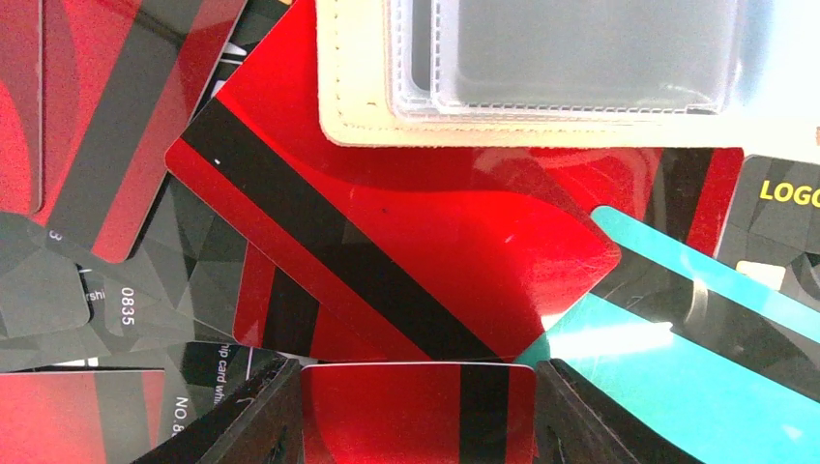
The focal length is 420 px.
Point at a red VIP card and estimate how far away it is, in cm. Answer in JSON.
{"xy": [394, 226], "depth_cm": 8.9}
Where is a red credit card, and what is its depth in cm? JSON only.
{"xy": [131, 52], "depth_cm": 8.4}
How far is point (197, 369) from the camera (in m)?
0.097
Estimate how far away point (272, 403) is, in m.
0.073
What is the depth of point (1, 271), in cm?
9.2
